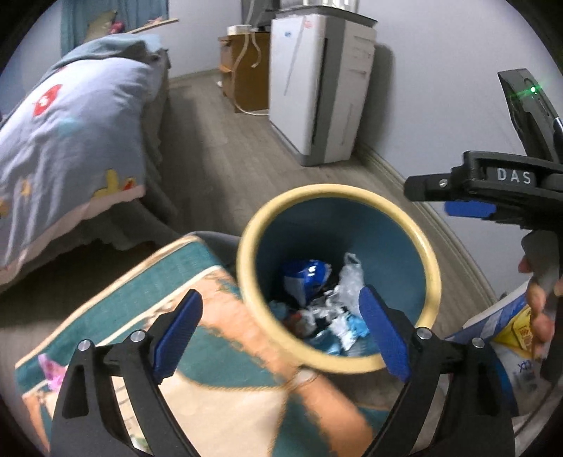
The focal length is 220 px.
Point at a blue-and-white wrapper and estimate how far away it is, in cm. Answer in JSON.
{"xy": [304, 278], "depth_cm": 35.8}
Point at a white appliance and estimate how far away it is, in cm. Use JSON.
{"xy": [317, 91], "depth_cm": 57.0}
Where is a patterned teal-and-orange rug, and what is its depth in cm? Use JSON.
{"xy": [211, 380], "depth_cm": 17.9}
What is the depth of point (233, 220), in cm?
62.2
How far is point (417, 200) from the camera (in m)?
0.14
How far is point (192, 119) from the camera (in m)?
1.09
